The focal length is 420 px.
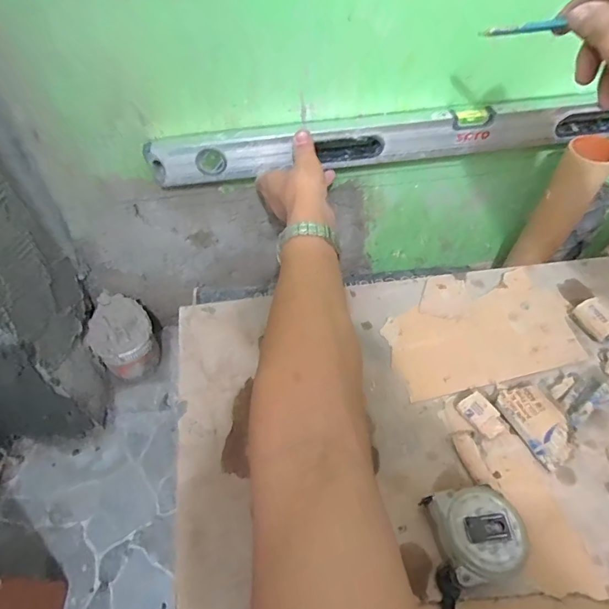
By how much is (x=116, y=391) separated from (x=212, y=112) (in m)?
0.49

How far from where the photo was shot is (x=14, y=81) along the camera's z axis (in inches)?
17.73

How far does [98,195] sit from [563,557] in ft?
2.09

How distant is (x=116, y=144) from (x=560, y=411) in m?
0.57

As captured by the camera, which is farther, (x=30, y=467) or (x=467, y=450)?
(x=30, y=467)

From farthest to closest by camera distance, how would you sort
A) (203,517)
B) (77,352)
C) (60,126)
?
(77,352) > (60,126) > (203,517)

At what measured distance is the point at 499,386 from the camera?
1.425ft

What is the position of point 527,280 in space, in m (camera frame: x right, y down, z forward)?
(0.284, -0.030, 0.533)

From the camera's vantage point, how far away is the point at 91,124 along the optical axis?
491 millimetres

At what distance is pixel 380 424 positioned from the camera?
40.3cm

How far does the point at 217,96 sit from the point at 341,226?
0.26 metres

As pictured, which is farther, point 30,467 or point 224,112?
point 30,467

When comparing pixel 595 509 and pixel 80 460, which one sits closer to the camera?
pixel 595 509

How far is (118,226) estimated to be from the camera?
60.5 centimetres

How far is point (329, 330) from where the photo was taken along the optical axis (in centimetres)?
30.7

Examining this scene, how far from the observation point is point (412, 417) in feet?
1.34

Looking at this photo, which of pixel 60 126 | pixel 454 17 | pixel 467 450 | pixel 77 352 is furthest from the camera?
pixel 77 352

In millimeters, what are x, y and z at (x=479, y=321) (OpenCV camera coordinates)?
(204, 20, 487)

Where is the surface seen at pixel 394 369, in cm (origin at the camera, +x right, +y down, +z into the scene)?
(9.5, 6.9, 44.3)

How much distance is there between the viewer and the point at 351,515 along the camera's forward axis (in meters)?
0.21

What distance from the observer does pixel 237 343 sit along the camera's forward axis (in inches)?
18.05

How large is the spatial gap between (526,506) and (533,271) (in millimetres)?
307

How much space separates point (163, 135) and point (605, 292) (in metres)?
0.59
